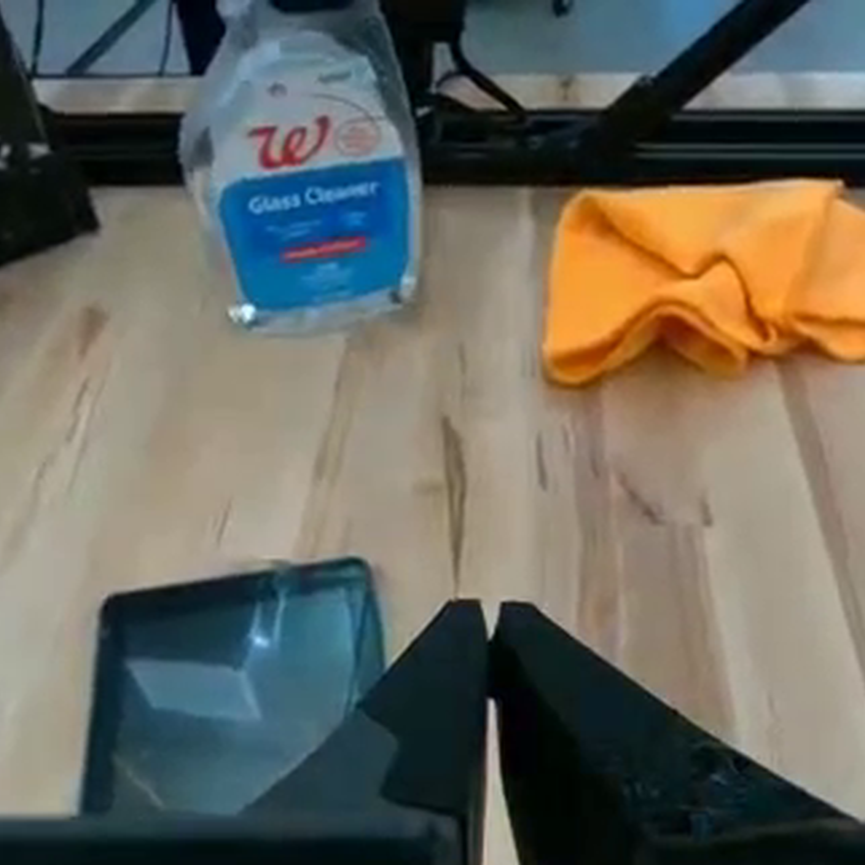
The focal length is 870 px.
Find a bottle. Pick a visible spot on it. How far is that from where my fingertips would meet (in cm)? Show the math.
Where the fingertips would meet: at (496, 644), depth ≈ 11.0 cm
Bottle: at (296, 124), depth ≈ 38.4 cm
Forward = object depth - fingertip depth = 38.4 - 11.0 = 27.4 cm
Right of the fingertips ≈ -6.3 cm
Down from the fingertips ≈ -18.2 cm
Total distance = √(forward² + right² + down²) = √(27.4² + (-6.3)² + (-18.2)²) = 33.5 cm
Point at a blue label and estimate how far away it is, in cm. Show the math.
Pixel: (315, 224)
Edge pixels: (229, 250), (410, 224)
Apparent size = √((410 - 229)² + (250 - 224)²) = 183 px
True size ≈ 8.9 cm
Distance = focal length × true size / apparent size = 870 × 8.9 / 183 = 42.3 cm
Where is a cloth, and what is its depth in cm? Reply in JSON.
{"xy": [750, 269], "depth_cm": 43.8}
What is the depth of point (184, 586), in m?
0.361
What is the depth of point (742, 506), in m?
0.377
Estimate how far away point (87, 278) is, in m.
0.522
